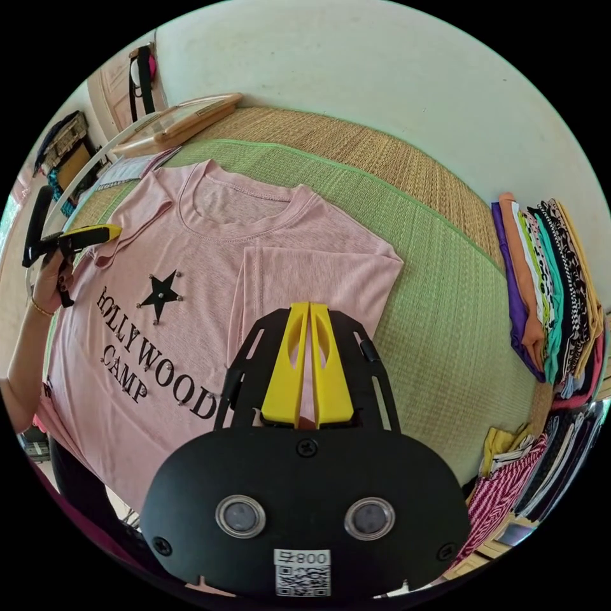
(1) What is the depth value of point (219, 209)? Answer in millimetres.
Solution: approximately 213 millimetres
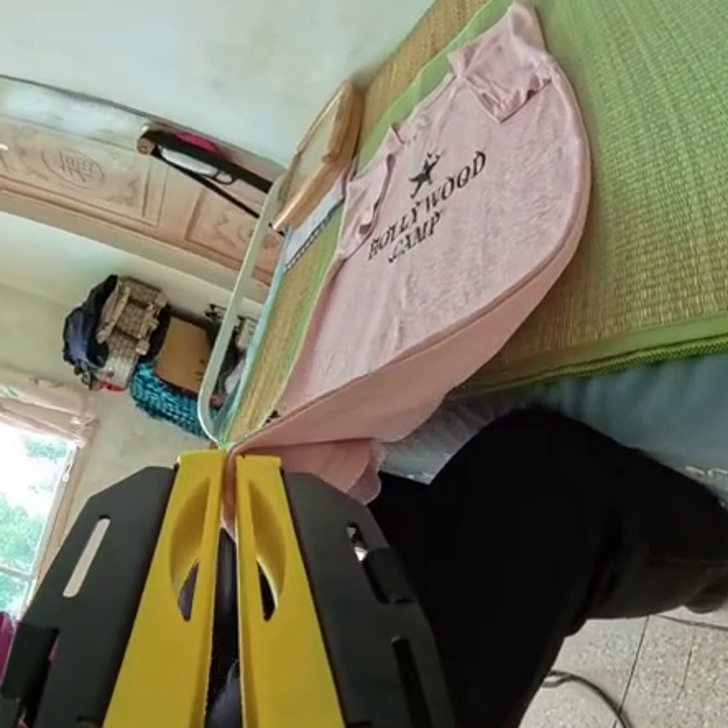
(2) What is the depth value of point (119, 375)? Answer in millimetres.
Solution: approximately 2511 millimetres
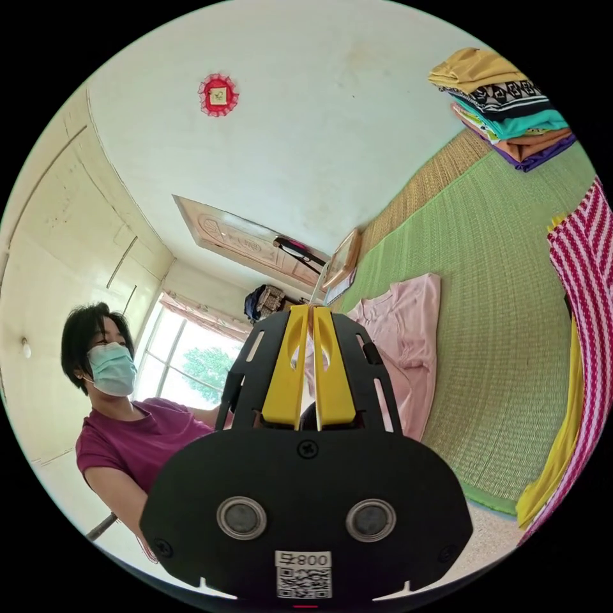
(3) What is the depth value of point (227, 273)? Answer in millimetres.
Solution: approximately 2932 millimetres
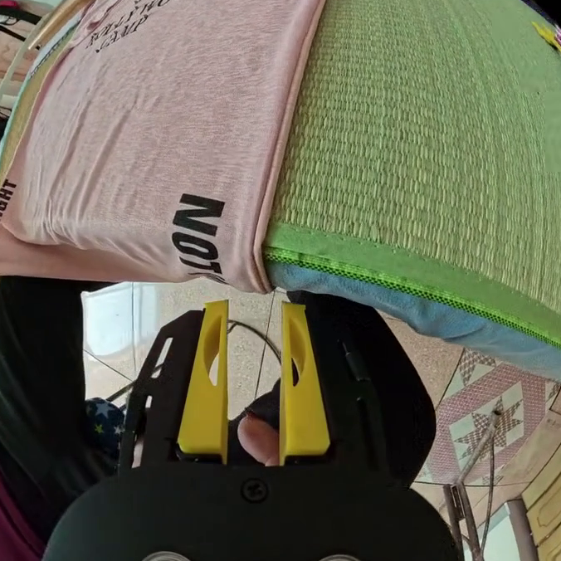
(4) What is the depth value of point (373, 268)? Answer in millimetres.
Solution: approximately 124 millimetres
